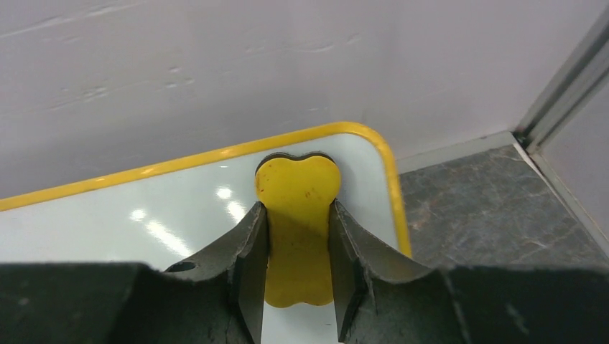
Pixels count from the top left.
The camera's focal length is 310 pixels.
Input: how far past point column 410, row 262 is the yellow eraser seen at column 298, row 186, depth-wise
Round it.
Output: Roughly 6 cm
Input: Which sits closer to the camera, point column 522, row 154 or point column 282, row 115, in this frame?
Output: Point column 282, row 115
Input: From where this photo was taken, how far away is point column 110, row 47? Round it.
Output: Roughly 19 cm
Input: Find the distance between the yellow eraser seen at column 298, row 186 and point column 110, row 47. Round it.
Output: Roughly 16 cm
